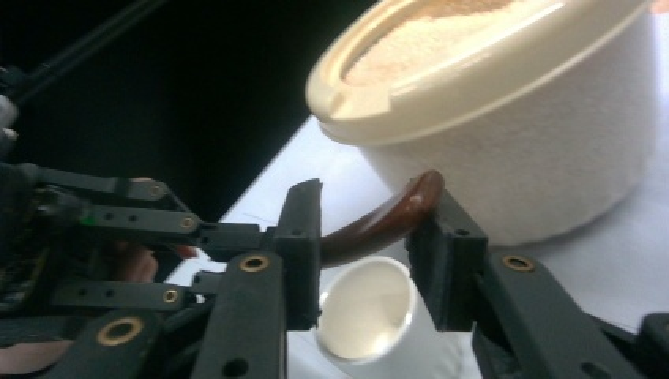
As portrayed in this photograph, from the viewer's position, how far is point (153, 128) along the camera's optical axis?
104.1 cm

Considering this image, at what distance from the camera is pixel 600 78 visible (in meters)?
0.15

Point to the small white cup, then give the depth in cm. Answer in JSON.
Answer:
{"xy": [366, 315], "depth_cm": 21.6}

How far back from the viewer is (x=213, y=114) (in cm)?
116.1

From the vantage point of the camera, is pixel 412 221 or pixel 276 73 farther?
pixel 276 73

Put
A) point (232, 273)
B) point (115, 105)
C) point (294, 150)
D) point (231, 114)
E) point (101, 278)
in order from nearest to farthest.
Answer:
point (232, 273) < point (101, 278) < point (294, 150) < point (115, 105) < point (231, 114)

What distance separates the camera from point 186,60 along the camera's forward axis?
1093 millimetres

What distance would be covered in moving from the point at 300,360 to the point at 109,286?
18.1 centimetres

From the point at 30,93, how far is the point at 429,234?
1120mm

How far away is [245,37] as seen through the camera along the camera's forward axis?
1.21 metres

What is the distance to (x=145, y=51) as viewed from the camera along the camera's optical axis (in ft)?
3.32

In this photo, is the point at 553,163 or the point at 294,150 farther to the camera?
the point at 294,150

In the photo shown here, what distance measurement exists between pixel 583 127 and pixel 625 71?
29mm

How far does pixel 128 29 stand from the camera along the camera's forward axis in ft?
3.21

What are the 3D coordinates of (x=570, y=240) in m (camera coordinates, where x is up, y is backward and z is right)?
(-0.033, -0.214, 0.149)

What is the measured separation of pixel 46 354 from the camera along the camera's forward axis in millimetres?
136

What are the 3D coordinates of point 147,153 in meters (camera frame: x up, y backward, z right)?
(0.106, -1.033, -0.564)

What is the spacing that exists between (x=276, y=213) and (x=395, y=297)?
277 millimetres
